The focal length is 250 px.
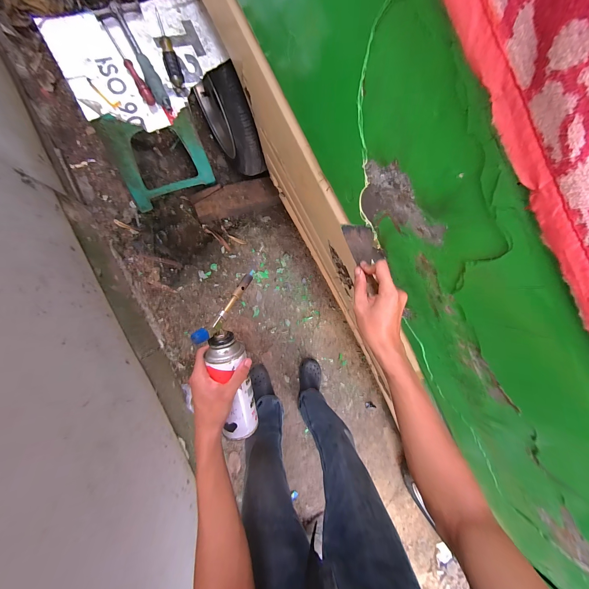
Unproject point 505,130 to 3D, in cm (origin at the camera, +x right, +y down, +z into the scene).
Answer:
(17.9, -13.9, 21.1)

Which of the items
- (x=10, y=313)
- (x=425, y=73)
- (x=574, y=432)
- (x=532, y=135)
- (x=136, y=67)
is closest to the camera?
(x=532, y=135)

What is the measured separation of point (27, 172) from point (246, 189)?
648mm

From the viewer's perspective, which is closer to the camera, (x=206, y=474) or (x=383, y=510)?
(x=206, y=474)

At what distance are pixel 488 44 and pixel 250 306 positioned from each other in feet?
3.330

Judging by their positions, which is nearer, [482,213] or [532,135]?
[532,135]

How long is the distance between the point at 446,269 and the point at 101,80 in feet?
2.754

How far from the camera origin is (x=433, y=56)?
9.30 inches

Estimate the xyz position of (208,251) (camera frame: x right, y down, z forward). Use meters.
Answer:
(-0.372, -0.186, 1.077)

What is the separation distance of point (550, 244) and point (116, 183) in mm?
1279

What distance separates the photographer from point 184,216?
3.488ft

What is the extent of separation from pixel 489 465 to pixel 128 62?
3.933 ft

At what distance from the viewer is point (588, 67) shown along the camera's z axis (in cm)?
16.2

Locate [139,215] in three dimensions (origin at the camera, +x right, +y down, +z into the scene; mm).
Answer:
(-637, -324, 1020)

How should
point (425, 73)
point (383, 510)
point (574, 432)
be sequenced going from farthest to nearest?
1. point (383, 510)
2. point (574, 432)
3. point (425, 73)

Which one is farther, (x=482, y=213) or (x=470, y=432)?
(x=470, y=432)

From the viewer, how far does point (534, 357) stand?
30.5 cm

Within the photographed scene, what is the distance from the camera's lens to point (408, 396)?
0.352m

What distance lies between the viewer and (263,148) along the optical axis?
28.39 inches

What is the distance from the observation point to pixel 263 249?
1.128 m

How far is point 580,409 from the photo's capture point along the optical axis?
0.943 feet

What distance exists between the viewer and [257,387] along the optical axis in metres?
1.064

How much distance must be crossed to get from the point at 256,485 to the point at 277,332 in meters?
0.626
